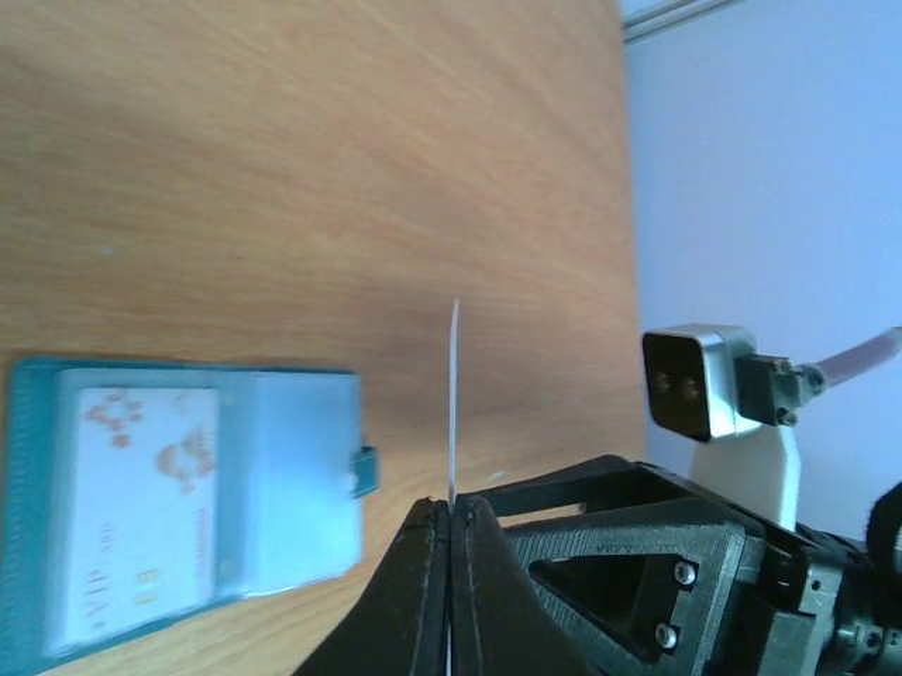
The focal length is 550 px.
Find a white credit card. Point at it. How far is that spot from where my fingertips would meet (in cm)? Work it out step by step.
Where the fingertips would meet: at (450, 529), depth ≈ 9.5 cm
White credit card: at (138, 566), depth ≈ 20.0 cm
Ahead = object depth - fingertip depth = 20.0 - 9.5 = 10.5 cm
Right of the fingertips ≈ -11.3 cm
Down from the fingertips ≈ 5.2 cm
Total distance = √(ahead² + right² + down²) = √(10.5² + (-11.3)² + 5.2²) = 16.3 cm
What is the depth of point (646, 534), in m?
0.171
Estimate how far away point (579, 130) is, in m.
0.614
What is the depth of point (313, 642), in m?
0.273
